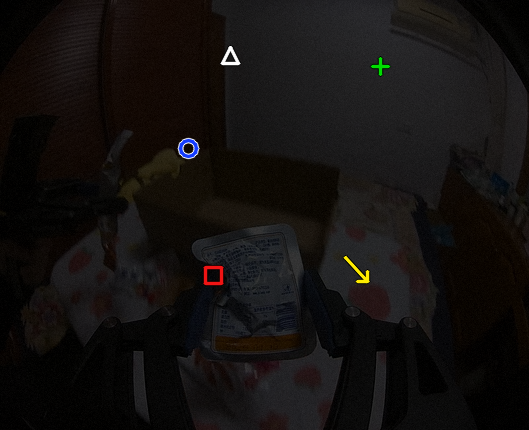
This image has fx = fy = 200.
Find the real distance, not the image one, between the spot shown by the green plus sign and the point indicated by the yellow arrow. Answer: 194.5cm.
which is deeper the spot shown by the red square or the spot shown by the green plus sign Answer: The spot shown by the green plus sign.
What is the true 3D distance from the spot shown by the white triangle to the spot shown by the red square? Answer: 246.7cm.
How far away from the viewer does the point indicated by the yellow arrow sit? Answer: 29.1cm.
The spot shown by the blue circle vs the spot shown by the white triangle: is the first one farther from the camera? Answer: No.
